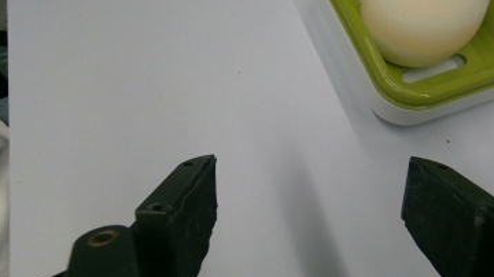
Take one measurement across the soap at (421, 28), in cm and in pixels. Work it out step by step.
True size ~ 5.6 cm
Edges: (367, 28), (479, 28)
Size in pixels = 479 - 367 = 112 px
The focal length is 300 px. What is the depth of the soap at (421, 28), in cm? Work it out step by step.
Distance = focal length * true size / size in pixels = 300 * 5.6 / 112 = 15.0 cm
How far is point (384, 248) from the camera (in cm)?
15.7
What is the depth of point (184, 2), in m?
0.230
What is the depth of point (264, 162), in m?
0.179
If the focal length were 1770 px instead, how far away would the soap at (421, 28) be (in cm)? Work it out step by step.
Distance = focal length * true size / size in pixels = 1770 * 5.6 / 112 = 88.5 cm
